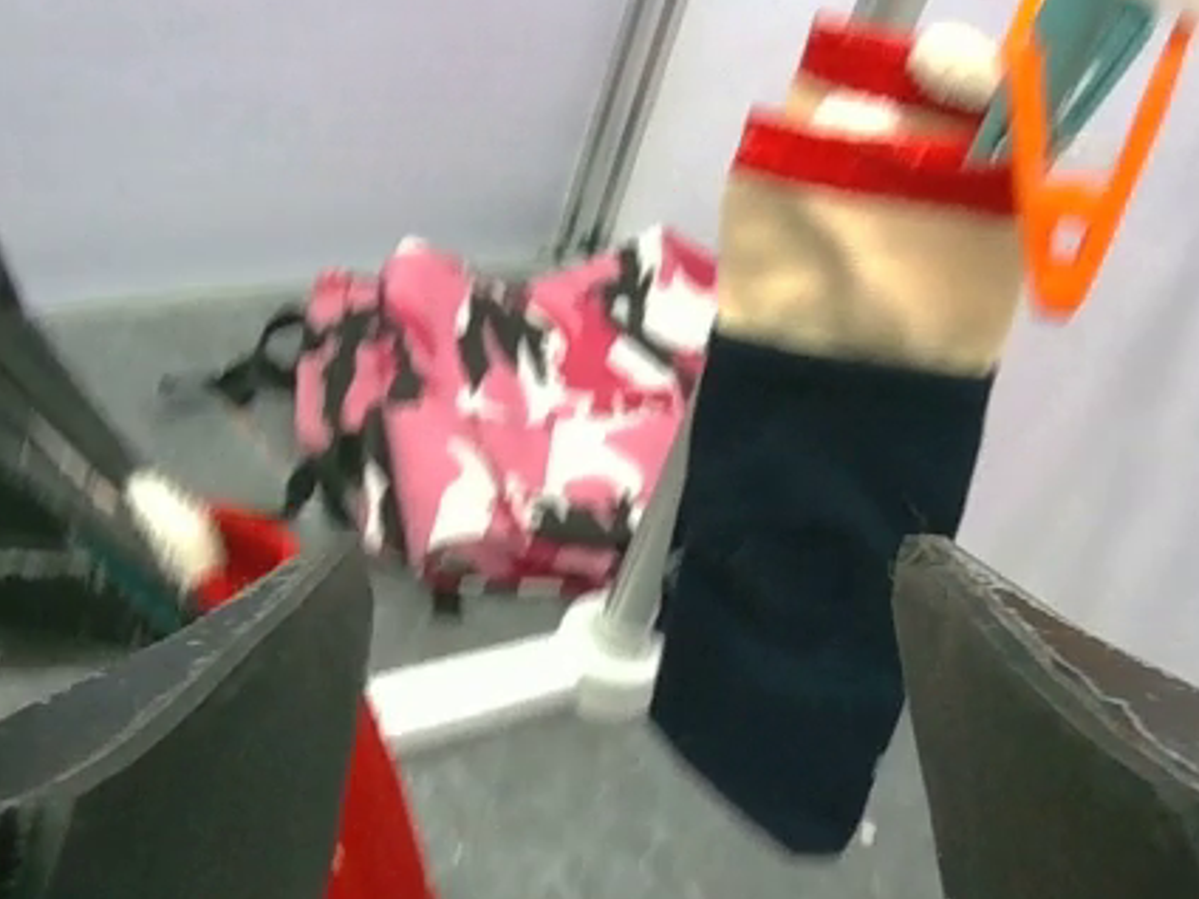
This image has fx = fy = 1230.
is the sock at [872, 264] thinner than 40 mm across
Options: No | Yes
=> No
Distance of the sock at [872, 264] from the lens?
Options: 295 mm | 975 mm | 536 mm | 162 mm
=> 295 mm
